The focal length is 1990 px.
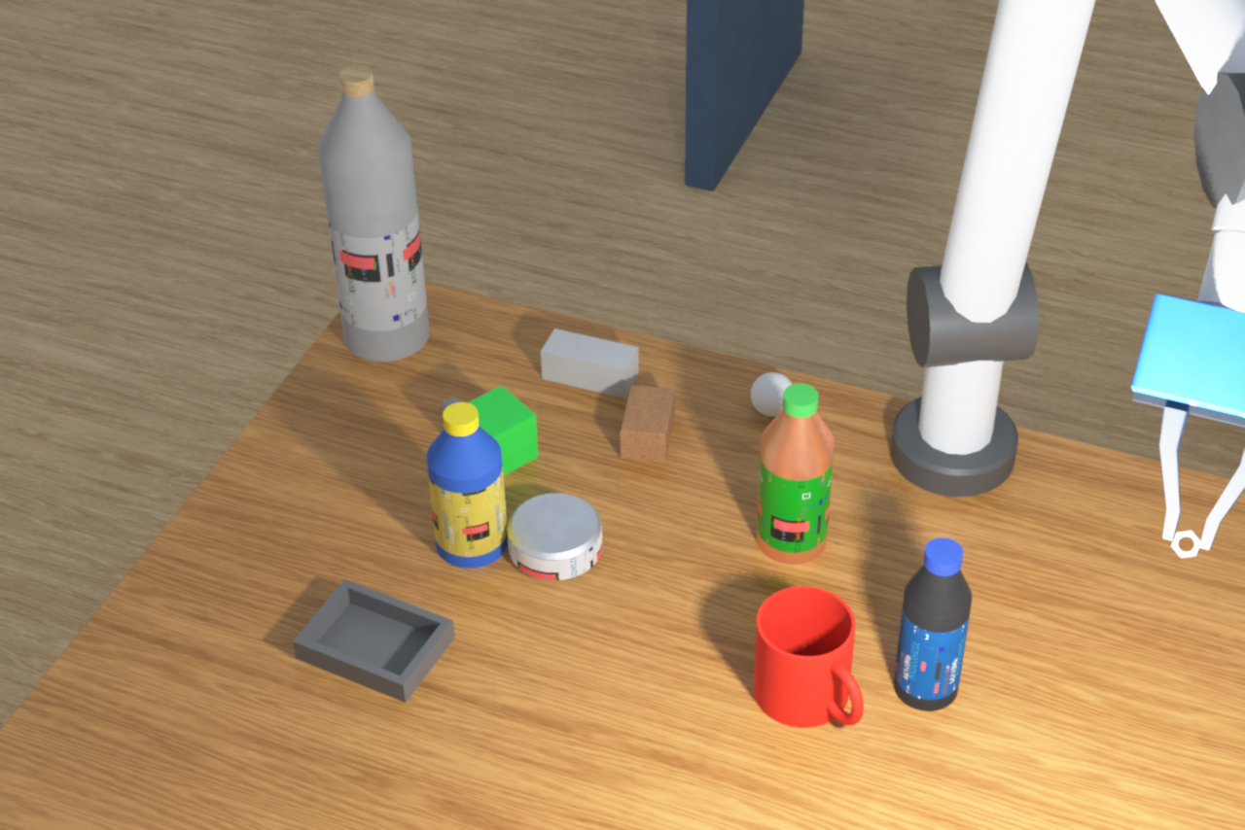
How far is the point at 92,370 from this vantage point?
3062 mm

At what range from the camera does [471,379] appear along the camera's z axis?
1987 mm

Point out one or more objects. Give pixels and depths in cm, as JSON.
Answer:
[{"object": "ball", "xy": [769, 393], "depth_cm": 191.1}, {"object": "bottle", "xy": [933, 629], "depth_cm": 159.5}]

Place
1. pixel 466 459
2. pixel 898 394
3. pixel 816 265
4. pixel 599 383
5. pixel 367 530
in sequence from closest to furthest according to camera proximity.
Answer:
pixel 466 459, pixel 367 530, pixel 599 383, pixel 898 394, pixel 816 265

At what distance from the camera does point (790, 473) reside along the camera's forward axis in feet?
5.632

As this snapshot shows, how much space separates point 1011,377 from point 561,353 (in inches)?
49.10

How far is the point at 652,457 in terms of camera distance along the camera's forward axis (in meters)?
1.889

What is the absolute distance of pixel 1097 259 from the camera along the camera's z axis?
3.240 m

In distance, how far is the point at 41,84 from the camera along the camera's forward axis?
3678 mm

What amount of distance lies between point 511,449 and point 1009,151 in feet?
1.849

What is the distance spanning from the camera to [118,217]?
336.2 cm

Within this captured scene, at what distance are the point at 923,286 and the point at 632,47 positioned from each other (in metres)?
2.104

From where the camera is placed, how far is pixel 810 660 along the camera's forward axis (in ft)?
5.228

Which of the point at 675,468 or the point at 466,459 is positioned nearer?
the point at 466,459

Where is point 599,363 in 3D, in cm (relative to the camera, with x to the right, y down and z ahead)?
(-2.2, -5.0, 194.6)

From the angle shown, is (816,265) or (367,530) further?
(816,265)

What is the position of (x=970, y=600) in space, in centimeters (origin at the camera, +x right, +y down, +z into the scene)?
(28.0, 14.9, 159.7)

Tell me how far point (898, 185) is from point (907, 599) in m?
1.899
